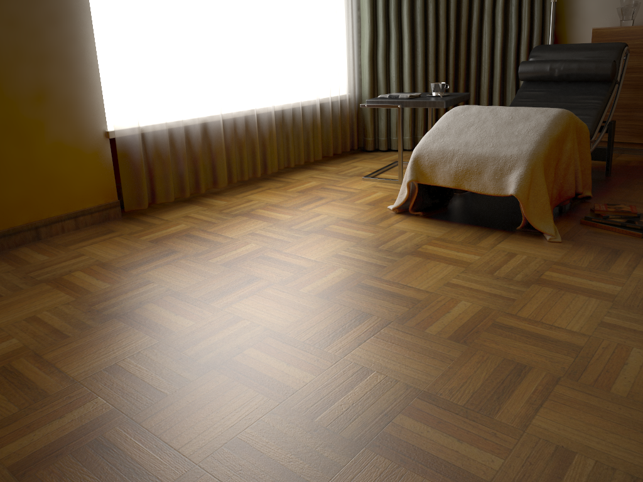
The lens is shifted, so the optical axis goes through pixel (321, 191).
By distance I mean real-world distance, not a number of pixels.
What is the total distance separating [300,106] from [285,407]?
9.04ft

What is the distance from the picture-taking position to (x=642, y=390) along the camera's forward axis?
54.1 inches

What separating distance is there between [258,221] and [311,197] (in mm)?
507

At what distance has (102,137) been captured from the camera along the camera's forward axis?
9.51 ft

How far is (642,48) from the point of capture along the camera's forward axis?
382cm

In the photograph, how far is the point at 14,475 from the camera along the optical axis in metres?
1.19

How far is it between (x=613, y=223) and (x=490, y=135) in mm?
670

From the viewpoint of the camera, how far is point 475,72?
447 cm

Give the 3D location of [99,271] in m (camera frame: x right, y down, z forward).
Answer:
(-0.92, 0.33, 2.29)

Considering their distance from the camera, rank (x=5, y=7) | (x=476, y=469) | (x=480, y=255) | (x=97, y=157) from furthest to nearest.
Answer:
(x=97, y=157) → (x=5, y=7) → (x=480, y=255) → (x=476, y=469)

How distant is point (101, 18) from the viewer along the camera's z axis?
273 cm

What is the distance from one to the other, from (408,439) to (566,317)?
0.78 metres

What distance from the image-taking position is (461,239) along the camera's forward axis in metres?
2.47

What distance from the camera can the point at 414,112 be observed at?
14.6 feet

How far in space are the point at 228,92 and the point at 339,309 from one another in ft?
6.33

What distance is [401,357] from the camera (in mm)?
1567

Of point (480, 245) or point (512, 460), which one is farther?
point (480, 245)

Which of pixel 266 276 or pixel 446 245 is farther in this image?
pixel 446 245

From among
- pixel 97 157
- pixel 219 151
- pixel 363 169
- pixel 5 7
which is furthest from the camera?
pixel 363 169

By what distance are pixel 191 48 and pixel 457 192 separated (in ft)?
5.64

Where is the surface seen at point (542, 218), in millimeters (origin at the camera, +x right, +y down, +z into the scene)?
(969, 121, 2428)

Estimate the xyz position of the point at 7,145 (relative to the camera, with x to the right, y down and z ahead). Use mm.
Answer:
(-1443, -208, 2552)

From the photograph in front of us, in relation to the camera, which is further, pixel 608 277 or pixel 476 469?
pixel 608 277
